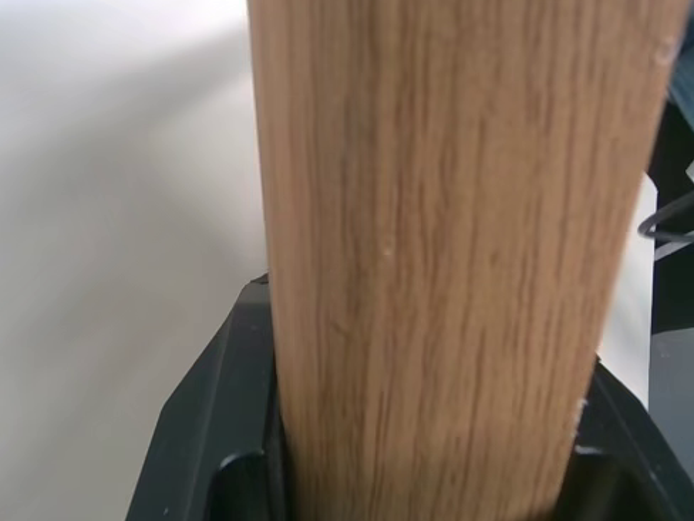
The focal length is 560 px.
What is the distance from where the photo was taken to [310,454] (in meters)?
0.061

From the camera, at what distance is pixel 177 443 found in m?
0.060

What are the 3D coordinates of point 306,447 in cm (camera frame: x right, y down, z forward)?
(-0.4, 2.0, 6.1)

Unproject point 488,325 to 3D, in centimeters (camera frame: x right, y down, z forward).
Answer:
(1.3, 0.6, 5.4)

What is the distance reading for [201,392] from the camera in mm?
66

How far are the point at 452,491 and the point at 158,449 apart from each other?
0.102 feet

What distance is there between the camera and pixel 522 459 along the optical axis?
59 mm

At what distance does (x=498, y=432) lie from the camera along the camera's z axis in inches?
2.25

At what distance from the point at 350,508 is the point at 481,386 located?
0.066ft

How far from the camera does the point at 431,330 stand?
0.053 metres

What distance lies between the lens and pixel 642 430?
65 millimetres

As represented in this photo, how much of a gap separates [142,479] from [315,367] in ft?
0.069

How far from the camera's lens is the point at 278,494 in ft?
0.204

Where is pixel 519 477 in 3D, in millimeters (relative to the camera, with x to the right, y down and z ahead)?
(18, 22, 60)

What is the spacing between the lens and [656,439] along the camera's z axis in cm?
6.5
